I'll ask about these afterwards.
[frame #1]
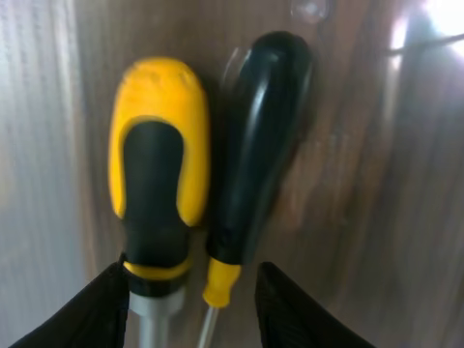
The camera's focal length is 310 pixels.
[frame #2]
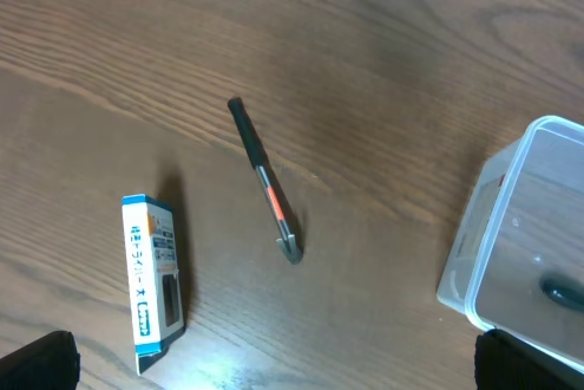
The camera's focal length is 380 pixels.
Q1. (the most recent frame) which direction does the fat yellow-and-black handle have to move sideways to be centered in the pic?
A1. left

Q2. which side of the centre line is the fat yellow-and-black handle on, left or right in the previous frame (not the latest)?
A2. left

